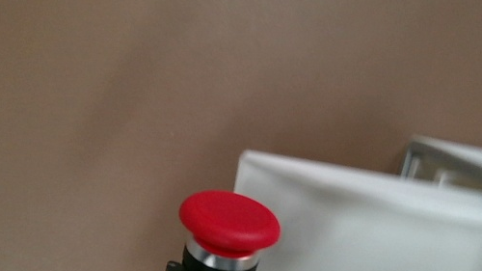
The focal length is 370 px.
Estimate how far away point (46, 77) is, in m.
0.354
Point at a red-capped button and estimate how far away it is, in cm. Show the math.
Position in the image: (228, 223)
Endpoints: (180, 210), (277, 239)
Apparent size = √((277 − 180)² + (239 − 210)²) = 101 px
True size ≈ 3.9 cm
Depth = focal length × true size ÷ apparent size = 370 × 3.9 ÷ 101 = 14.3 cm
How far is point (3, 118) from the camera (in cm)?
36.6
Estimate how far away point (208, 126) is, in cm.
36.1
